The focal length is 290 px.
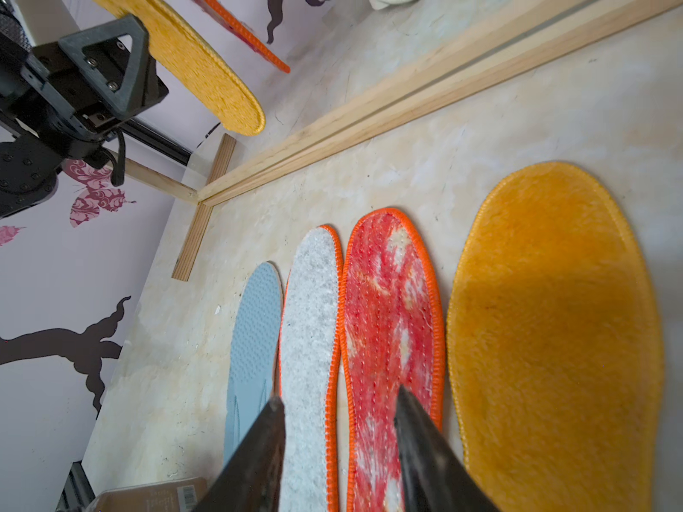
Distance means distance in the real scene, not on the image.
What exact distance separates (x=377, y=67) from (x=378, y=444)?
0.314 meters

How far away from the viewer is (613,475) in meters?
0.103

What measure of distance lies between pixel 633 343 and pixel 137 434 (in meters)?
0.552

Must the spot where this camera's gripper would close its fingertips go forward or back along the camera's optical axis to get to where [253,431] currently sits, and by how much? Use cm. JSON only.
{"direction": "back", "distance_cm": 1.9}

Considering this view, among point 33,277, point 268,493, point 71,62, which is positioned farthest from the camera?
point 33,277

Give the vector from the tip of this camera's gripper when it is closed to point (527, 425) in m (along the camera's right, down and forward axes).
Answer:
(0.078, 0.018, 0.026)

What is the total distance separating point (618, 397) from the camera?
0.354 ft

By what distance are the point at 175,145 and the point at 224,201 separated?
1.651 feet

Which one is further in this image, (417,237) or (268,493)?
(417,237)

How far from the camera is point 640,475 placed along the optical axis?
0.327ft

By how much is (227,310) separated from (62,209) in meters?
0.609

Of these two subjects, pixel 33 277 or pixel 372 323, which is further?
pixel 33 277

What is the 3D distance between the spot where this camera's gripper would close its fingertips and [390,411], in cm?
8.1

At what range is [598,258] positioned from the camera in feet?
0.405

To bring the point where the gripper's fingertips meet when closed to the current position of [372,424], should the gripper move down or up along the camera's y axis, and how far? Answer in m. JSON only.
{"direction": "down", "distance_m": 0.044}

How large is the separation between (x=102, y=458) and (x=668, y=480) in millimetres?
694

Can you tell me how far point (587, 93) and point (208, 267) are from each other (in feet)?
1.498

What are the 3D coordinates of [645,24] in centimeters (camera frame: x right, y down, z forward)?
(15.2, -10.8, 14.1)

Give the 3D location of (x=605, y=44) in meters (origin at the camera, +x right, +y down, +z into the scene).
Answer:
(0.141, -0.105, 0.151)

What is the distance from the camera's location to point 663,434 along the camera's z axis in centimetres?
10.1

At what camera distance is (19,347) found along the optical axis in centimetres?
57.9

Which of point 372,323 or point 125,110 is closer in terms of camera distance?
point 372,323

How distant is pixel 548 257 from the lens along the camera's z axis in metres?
0.136

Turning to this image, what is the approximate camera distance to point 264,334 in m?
0.277

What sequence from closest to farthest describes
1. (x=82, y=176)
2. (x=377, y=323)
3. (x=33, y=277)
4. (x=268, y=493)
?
(x=268, y=493) < (x=377, y=323) < (x=33, y=277) < (x=82, y=176)

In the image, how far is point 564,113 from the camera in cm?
15.5

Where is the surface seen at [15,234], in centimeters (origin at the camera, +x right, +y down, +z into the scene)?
(-68.5, -4.1, 59.4)
